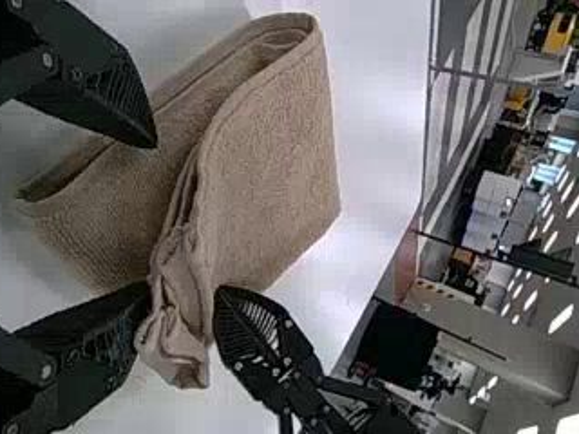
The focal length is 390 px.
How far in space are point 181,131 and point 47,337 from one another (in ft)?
0.379

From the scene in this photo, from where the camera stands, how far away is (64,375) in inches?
5.00

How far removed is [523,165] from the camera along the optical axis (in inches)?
319.84

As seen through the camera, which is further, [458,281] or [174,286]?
[458,281]

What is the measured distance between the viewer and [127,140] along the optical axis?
0.582 feet

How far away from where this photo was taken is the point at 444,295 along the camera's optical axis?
617.8 cm

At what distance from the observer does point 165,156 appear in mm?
204

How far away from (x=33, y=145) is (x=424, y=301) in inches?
259.32

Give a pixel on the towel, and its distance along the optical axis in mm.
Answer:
[272,154], 251 mm

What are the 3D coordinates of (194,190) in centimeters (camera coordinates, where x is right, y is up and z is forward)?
(-4.9, 1.4, 20.3)

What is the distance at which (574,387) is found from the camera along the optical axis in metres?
4.835

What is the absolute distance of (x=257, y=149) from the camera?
239 millimetres

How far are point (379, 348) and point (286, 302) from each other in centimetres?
368.2

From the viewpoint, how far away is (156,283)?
0.189 metres

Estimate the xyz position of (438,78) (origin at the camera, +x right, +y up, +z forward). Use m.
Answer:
(1.428, 1.323, 3.689)

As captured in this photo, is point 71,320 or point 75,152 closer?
point 71,320

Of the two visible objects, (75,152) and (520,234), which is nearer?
(75,152)

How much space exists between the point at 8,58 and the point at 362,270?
0.640 metres
